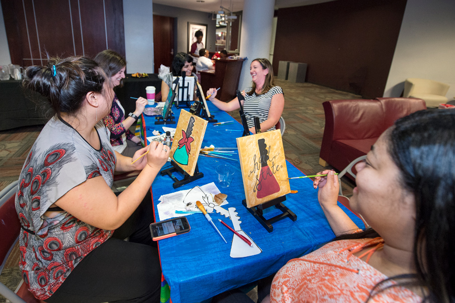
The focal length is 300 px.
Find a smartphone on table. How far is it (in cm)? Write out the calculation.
Pixel: (169, 228)
Opposite edges: (150, 232), (189, 223)
Span in the image = sqrt((189 - 150)^2 + (232 - 223)^2) = 40 px
Actual span: about 11.7 cm
Depth = focal length * actual span / span in the image = 300 * 11.7 / 40 = 87.8 cm
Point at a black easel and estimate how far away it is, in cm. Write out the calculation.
Pixel: (269, 203)
Opposite edges: (237, 90), (273, 229)
Span in the image = sqrt((273 - 237)^2 + (229 - 90)^2) = 144 px
Actual span: about 45.6 cm
Depth = focal length * actual span / span in the image = 300 * 45.6 / 144 = 95.0 cm
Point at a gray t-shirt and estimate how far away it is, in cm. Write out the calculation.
Pixel: (43, 190)
Opposite edges: (40, 299), (71, 127)
Span in the image = sqrt((71 - 40)^2 + (299 - 127)^2) = 175 px
Actual span: about 49.5 cm
Depth = focal length * actual span / span in the image = 300 * 49.5 / 175 = 84.9 cm
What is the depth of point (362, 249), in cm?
67.0
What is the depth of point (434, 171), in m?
0.490
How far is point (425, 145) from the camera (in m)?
0.503
